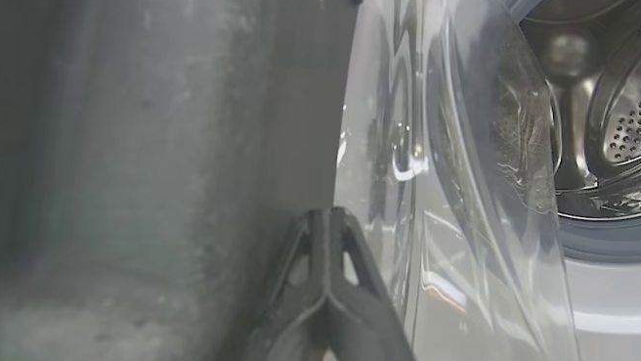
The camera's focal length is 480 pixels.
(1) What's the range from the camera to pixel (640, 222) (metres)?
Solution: 0.519
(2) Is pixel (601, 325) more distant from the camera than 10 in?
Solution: Yes.
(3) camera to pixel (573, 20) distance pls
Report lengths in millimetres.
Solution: 769
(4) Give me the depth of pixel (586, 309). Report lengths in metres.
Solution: 0.543
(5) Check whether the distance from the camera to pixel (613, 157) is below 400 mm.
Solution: No.
